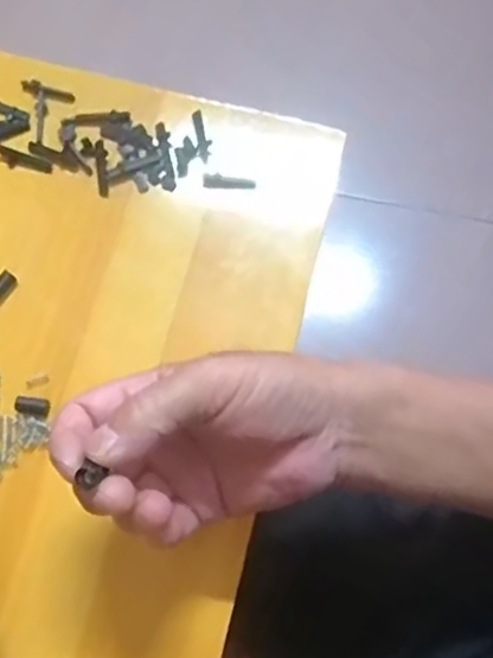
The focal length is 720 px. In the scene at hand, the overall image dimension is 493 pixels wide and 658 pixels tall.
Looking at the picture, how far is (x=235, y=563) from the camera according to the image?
0.39m

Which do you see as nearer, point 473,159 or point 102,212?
point 102,212

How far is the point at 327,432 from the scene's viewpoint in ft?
1.04

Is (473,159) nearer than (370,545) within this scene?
No

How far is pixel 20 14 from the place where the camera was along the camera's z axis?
1751 mm

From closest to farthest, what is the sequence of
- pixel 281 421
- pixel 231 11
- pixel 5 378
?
pixel 281 421 < pixel 5 378 < pixel 231 11

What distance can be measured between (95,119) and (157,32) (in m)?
1.43

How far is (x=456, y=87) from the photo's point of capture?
1699 mm

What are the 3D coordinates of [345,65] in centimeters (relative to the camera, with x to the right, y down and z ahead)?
(24.4, -64.4, 180.5)

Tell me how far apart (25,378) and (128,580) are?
0.13 metres

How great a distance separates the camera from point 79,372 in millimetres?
420

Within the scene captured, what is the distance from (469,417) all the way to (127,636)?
21.3 cm

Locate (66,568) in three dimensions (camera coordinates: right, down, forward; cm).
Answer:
(-9.8, 13.1, 39.2)

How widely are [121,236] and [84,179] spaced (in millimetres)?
46

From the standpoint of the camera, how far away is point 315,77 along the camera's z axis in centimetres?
183.3

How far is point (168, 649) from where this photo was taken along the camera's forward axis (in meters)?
0.38

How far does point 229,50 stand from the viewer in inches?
69.07

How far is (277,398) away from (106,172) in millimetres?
229

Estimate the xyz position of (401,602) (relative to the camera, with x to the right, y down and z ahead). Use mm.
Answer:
(103, 182, 471)

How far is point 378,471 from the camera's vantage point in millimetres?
329

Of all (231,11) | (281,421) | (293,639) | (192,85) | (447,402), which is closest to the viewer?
(281,421)

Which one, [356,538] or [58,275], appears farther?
[356,538]

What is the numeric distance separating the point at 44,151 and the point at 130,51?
1463 mm
